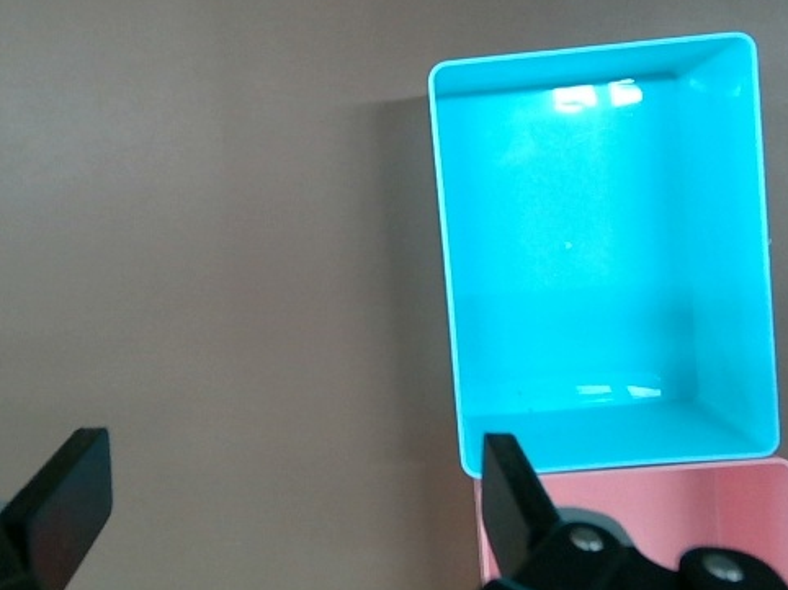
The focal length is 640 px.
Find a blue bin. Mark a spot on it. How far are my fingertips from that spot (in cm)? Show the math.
Where the fingertips would meet: pixel (302, 447), depth ≈ 16.4 cm
Blue bin: pixel (599, 169), depth ≈ 56.0 cm
Forward = object depth - fingertip depth = 56.0 - 16.4 = 39.6 cm
Right of the fingertips ≈ 23.7 cm
Down from the fingertips ≈ -10.2 cm
Distance = sqrt(forward^2 + right^2 + down^2) = sqrt(39.6^2 + 23.7^2 + (-10.2)^2) = 47.3 cm
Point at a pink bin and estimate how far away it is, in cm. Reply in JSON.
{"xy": [741, 507], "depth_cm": 54.2}
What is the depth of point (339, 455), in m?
0.590
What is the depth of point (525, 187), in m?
0.563
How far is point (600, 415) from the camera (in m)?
0.539
